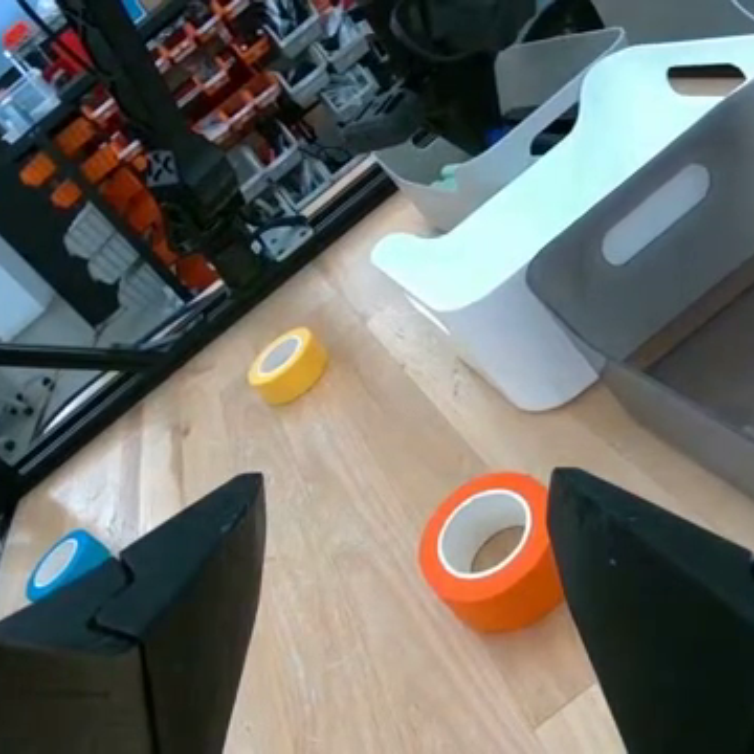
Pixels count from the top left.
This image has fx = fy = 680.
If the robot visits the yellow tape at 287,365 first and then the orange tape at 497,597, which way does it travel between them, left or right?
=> right
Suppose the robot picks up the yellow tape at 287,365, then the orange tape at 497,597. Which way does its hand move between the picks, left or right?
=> right
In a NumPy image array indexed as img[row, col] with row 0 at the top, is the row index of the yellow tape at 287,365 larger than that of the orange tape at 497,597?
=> no
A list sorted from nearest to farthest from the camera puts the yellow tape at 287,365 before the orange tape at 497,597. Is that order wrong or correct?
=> wrong
